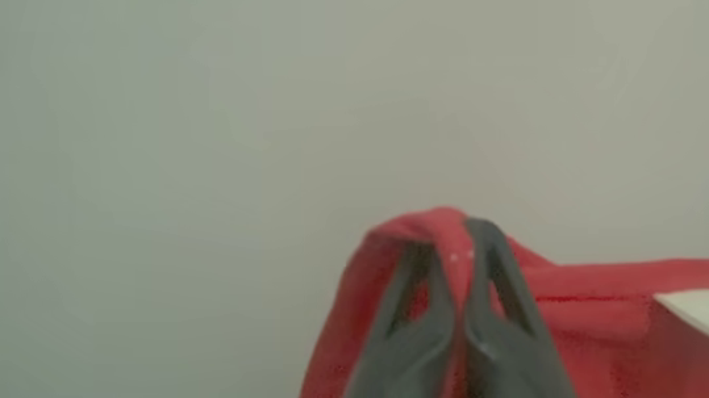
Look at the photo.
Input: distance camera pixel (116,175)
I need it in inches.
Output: 12.9
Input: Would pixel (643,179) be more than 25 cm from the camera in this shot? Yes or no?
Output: yes
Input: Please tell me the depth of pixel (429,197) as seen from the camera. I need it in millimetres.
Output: 379
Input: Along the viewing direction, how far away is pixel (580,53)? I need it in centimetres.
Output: 37.6
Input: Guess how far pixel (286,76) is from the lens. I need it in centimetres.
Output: 33.3
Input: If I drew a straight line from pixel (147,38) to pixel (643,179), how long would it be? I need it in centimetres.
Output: 32.1
